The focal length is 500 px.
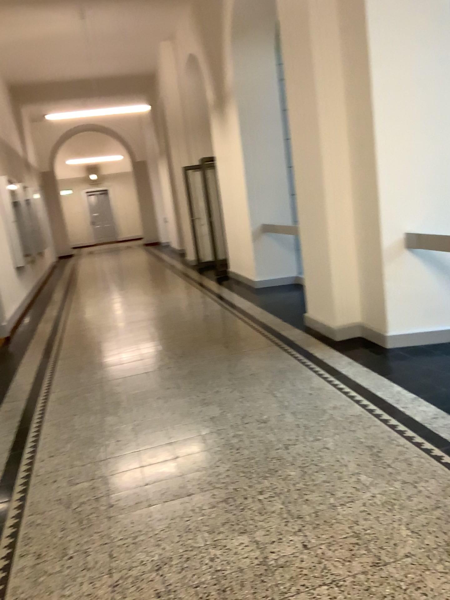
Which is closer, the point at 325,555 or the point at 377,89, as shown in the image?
the point at 325,555

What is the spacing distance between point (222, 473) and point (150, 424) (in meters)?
0.88

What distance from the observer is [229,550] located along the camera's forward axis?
2.09 meters

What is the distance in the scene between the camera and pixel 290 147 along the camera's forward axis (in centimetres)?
491

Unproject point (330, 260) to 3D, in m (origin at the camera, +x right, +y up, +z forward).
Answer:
(0.95, 0.34, 4.55)

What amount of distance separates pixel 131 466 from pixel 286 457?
34.8 inches

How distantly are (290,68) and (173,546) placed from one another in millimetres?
4026

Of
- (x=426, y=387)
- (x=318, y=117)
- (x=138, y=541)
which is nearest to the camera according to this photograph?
(x=138, y=541)

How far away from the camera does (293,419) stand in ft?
10.5

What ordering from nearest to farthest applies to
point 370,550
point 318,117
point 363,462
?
1. point 370,550
2. point 363,462
3. point 318,117

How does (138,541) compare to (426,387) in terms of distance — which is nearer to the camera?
(138,541)

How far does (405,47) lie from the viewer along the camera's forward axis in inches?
149

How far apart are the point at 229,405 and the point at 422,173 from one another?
2.34 m

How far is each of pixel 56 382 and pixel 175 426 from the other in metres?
1.65

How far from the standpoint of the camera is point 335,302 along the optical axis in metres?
4.66

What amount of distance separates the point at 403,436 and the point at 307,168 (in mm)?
2689

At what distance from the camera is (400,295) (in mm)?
4160

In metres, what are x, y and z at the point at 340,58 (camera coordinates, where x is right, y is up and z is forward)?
(0.95, 1.99, 4.18)

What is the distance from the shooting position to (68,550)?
223cm

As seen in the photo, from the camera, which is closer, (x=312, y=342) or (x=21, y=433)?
(x=21, y=433)

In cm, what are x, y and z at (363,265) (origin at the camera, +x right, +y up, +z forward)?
(121, 29, 442)

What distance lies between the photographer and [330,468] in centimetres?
258

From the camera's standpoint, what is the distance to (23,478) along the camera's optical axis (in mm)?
2920
